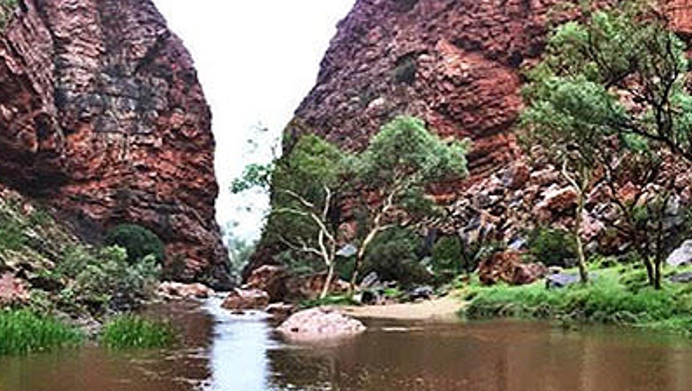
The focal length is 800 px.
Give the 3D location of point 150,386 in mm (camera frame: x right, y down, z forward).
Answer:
(-3218, 3132, 12838)

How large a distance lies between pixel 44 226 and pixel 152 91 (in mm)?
21339

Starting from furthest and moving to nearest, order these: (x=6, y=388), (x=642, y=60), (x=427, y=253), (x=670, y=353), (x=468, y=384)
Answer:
1. (x=427, y=253)
2. (x=642, y=60)
3. (x=670, y=353)
4. (x=468, y=384)
5. (x=6, y=388)

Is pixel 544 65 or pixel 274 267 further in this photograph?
pixel 274 267

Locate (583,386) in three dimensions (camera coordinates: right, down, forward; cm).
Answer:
(371, 306, 1373)

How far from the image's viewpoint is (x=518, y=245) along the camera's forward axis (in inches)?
1791

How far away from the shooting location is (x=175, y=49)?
74.1m

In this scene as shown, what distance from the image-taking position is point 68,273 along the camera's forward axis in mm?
36202

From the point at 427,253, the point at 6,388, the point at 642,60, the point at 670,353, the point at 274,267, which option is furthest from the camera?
the point at 274,267

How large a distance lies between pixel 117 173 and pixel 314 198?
2180 cm

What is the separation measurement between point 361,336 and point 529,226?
24.4 m

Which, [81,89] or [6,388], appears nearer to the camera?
[6,388]

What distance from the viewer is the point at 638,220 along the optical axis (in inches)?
1353

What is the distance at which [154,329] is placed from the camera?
19544mm

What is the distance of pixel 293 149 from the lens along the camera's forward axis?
159 feet

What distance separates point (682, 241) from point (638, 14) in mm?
13667

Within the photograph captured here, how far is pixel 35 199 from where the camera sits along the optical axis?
5910 centimetres

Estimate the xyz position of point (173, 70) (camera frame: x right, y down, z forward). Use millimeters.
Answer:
(-16313, -11717, 73304)

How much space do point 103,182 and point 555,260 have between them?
38.0 metres

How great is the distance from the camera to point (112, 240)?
5917 cm

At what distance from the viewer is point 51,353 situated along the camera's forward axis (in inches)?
640

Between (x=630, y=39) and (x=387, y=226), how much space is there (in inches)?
1145

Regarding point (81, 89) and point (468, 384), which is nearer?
point (468, 384)
